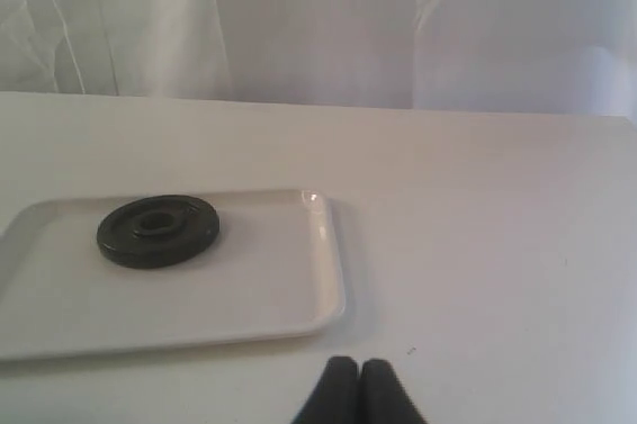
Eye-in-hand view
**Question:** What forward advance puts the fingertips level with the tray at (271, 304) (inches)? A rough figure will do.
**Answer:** approximately 10 inches

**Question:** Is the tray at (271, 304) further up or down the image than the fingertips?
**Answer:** up

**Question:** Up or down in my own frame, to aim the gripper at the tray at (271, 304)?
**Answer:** down

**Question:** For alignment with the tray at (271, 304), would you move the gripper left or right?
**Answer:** left

